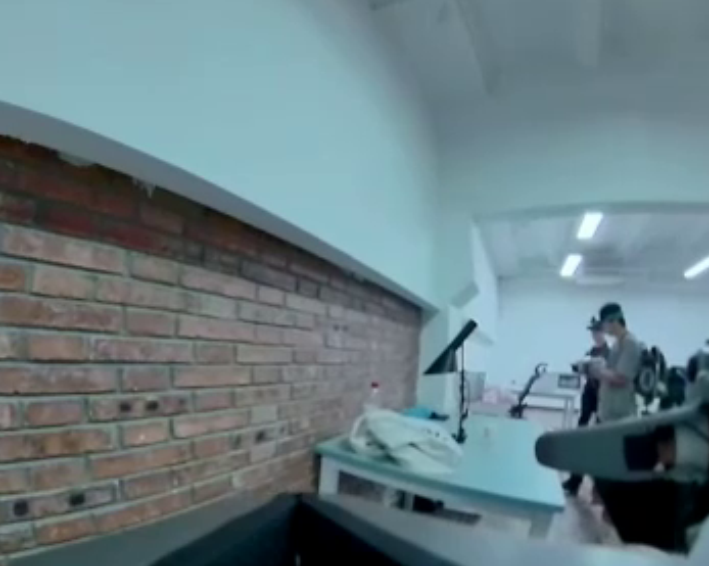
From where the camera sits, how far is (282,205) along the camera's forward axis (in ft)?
2.463

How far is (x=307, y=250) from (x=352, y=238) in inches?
6.70

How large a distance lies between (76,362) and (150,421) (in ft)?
0.659

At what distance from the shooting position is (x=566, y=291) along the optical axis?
5.409m

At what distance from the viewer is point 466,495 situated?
2.377 ft

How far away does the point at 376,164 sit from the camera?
1.312 metres

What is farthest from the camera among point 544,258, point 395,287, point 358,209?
point 544,258

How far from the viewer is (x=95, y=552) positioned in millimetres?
283

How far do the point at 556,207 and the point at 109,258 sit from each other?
2456 mm

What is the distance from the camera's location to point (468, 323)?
4.250 feet

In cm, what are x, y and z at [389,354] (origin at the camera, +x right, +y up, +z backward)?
(19.5, -38.2, -164.9)

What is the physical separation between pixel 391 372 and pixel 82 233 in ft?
5.058

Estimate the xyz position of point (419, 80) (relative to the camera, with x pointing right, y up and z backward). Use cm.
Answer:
(55.9, 160.9, -234.7)

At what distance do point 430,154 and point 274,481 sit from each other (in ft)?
7.380

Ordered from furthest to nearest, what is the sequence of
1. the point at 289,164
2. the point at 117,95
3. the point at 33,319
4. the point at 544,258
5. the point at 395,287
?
the point at 544,258, the point at 395,287, the point at 289,164, the point at 117,95, the point at 33,319

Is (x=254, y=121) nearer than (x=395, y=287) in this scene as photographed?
Yes

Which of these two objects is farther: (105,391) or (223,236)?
(223,236)

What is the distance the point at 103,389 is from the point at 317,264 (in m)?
0.804

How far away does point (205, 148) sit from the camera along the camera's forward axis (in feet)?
1.819

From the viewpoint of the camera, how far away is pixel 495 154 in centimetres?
230.5

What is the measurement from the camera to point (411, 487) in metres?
0.809

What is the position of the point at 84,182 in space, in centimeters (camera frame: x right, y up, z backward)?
(-49.2, 21.9, -44.5)

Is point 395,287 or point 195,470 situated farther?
point 395,287
